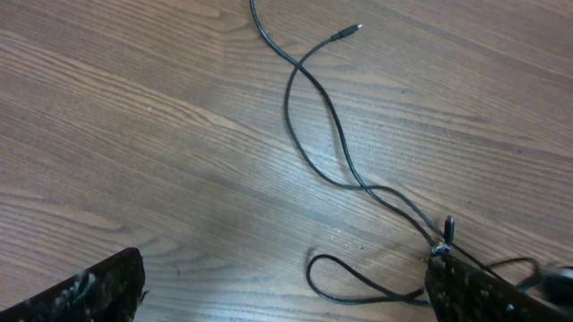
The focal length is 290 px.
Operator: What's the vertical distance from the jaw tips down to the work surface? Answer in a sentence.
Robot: The drop is 26 cm.
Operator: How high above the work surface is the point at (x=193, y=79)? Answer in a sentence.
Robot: Its height is 0 cm.
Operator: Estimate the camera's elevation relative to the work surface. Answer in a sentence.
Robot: The camera is at 36 cm.
